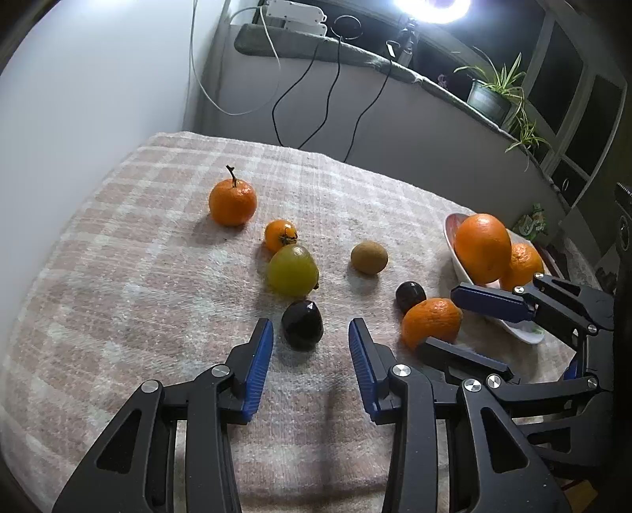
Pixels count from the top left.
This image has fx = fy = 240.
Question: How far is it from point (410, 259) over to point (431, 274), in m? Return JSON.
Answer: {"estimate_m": 0.026}

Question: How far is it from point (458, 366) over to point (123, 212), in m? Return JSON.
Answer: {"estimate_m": 0.252}

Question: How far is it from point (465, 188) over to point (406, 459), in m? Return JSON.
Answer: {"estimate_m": 0.817}

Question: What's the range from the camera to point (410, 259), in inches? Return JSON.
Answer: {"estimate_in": 8.4}

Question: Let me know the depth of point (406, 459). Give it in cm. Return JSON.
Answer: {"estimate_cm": 4.1}

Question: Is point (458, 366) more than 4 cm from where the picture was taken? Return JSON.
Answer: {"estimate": true}

